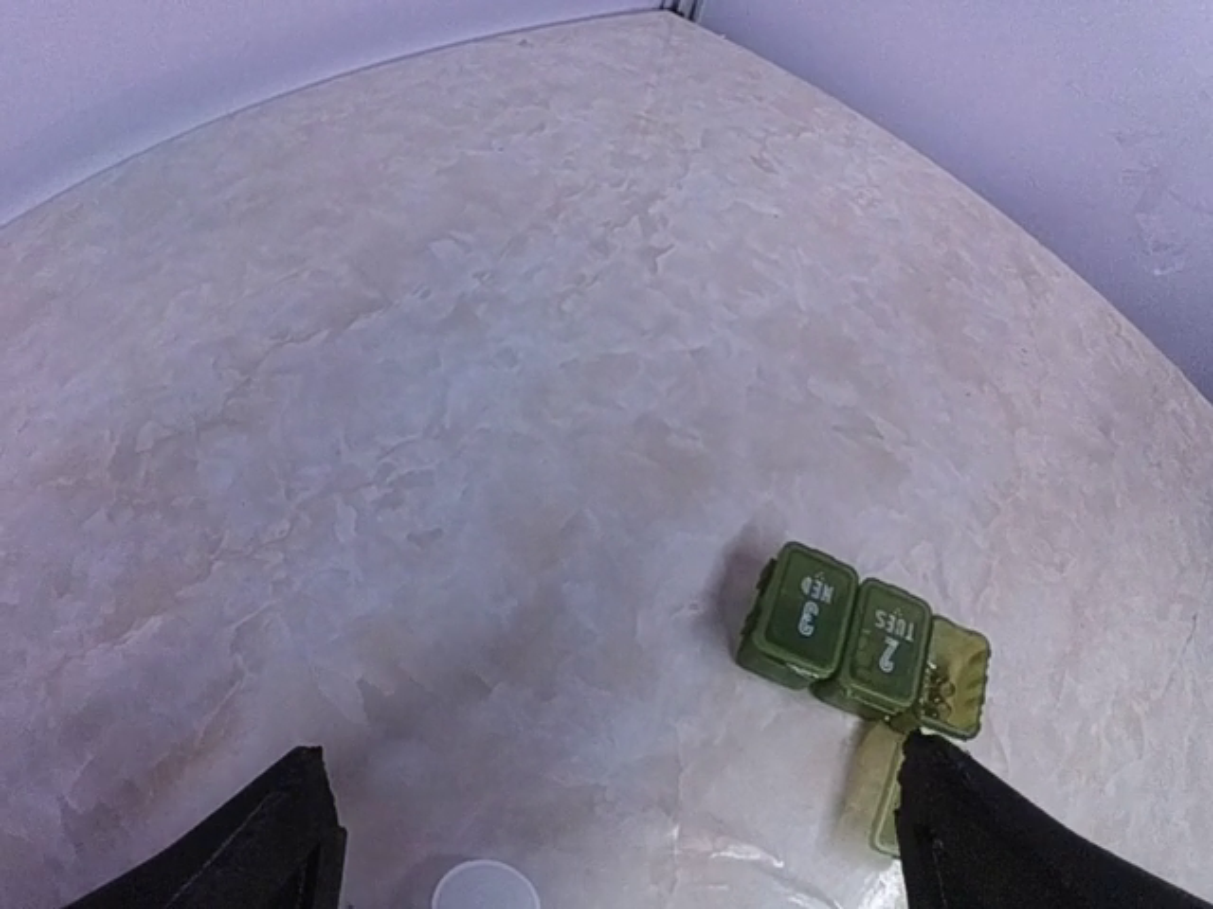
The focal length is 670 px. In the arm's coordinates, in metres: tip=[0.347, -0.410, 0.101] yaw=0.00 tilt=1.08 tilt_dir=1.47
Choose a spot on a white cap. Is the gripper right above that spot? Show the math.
White cap: at (474, 885)
Where the gripper would land: (556, 824)
Offset right in the image ≈ -0.023 m
Offset up in the image ≈ -0.019 m
Image right, in the arm's axes = (cos(yaw), sin(yaw)) = (cos(0.00), sin(0.00)) = (1.000, 0.000)
Image up, in the arm's axes = (-sin(yaw), cos(yaw)) = (0.000, 1.000)
Move = offset right · image right + offset up · image up = -0.023 · (1.000, 0.000) + (-0.019) · (0.000, 1.000) = (-0.023, -0.019) m
Target = tip + move = (0.347, -0.410) + (-0.023, -0.019) = (0.324, -0.429) m
Length of the move = √((-0.023)² + (-0.019)²) = 0.030 m
Lined up (within 0.02 m)? 0.030 ≥ 0.02, so no
